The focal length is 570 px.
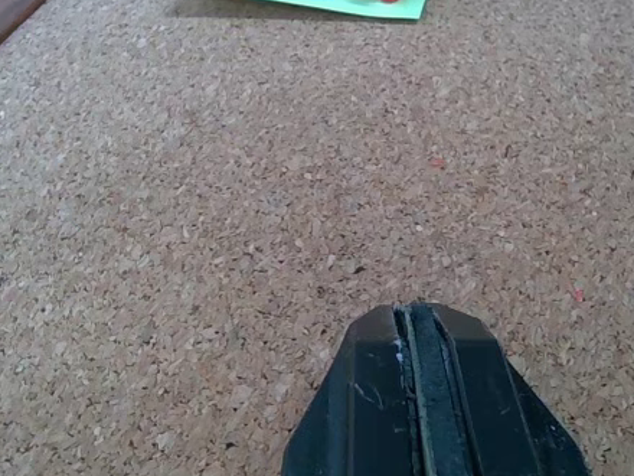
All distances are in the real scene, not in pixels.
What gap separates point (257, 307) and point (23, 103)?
0.100 meters

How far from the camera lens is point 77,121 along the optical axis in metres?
0.157

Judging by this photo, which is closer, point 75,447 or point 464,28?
point 75,447

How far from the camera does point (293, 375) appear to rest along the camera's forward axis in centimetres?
10.3

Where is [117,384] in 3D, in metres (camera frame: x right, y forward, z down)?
(-0.037, 0.107, 0.027)

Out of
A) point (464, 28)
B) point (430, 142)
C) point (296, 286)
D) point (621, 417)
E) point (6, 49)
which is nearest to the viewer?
point (621, 417)

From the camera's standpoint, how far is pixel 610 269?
0.355ft

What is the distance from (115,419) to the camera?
103mm

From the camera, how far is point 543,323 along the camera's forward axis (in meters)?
0.103

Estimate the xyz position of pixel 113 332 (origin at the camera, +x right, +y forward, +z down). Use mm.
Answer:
(-40, 114, 19)

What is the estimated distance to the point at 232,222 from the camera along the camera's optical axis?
12.8 centimetres

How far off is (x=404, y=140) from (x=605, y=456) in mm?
82

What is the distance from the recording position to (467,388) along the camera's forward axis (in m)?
0.068

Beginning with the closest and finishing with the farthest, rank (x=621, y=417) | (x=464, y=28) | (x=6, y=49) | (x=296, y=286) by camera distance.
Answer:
1. (x=621, y=417)
2. (x=296, y=286)
3. (x=464, y=28)
4. (x=6, y=49)

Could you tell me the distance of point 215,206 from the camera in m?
0.132

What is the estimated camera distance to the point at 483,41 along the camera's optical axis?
0.157 meters

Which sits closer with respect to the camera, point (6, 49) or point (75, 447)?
point (75, 447)

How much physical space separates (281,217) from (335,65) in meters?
0.054

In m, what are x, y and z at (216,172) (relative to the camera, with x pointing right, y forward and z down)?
(-0.024, 0.138, -0.015)

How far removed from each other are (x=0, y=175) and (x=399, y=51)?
0.108 meters

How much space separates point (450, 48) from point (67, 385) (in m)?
0.126
